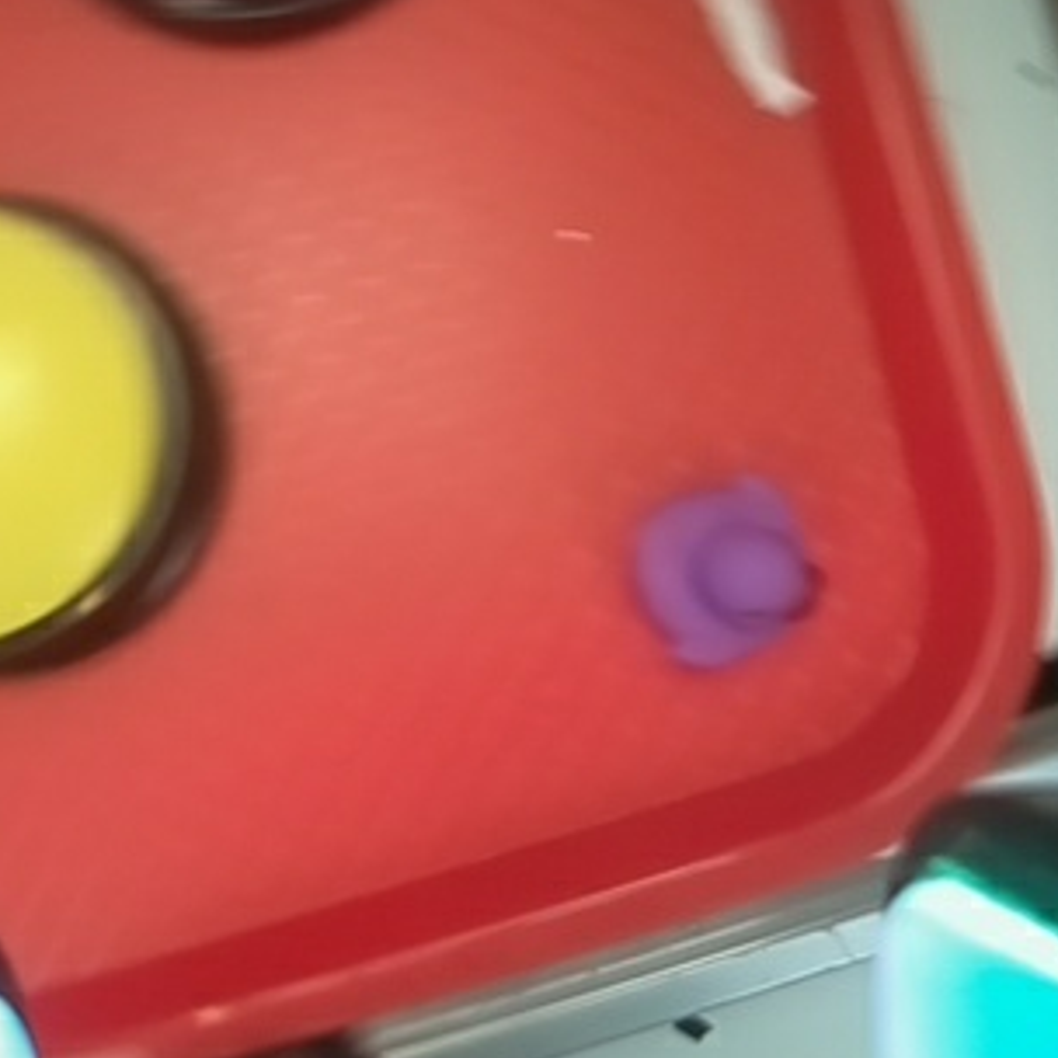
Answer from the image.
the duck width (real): 3.1 cm.
